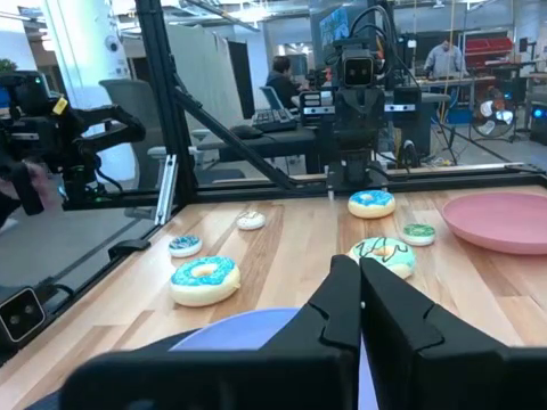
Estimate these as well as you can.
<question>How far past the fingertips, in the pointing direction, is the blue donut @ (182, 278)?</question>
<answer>Approx. 10.8 in.</answer>
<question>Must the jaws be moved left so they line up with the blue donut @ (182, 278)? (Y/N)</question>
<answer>Y</answer>
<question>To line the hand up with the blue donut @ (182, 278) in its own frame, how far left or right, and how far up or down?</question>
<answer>6.8 in left / 6.8 in down.</answer>
